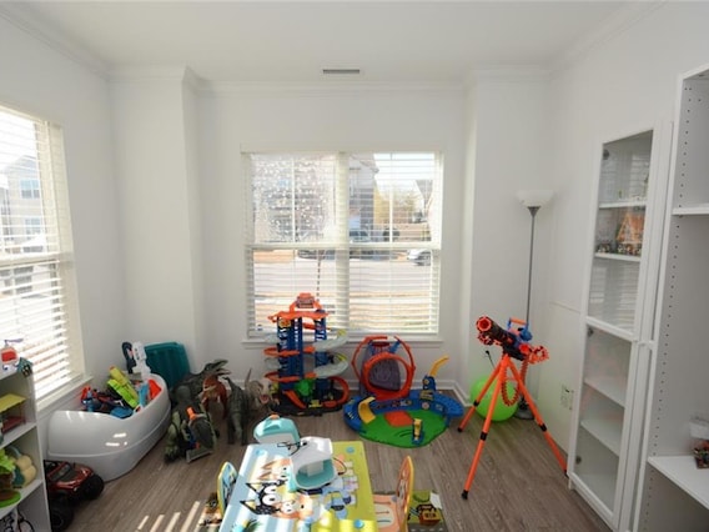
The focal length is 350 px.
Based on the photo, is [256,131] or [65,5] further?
[256,131]

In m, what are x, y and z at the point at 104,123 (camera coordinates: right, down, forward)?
(-1.98, -1.13, 2.67)

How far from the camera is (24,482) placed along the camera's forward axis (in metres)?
1.63

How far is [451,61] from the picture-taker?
267 centimetres

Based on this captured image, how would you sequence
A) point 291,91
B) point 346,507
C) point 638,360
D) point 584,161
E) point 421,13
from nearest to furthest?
point 346,507 < point 638,360 < point 421,13 < point 584,161 < point 291,91

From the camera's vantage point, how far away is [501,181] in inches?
116

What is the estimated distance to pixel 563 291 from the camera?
272 centimetres

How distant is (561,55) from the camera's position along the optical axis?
2619mm

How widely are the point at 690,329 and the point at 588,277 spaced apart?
55 cm

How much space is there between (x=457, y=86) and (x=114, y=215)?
308 cm

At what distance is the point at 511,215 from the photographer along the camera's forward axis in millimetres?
2984

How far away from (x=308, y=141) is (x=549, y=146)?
1993mm

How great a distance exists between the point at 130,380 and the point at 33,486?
3.16ft

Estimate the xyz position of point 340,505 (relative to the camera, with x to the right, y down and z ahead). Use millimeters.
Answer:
(-63, 991, 1448)

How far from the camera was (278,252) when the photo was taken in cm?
324

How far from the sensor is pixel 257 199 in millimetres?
3204

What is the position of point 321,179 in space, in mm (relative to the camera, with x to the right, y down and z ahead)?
(-310, -794, 3184)

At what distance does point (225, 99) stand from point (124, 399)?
2503 millimetres

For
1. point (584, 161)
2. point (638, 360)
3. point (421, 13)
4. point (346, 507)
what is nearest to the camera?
point (346, 507)

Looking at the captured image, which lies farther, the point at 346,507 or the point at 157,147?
the point at 157,147

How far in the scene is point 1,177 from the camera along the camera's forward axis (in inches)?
75.3

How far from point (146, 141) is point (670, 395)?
3.65 metres
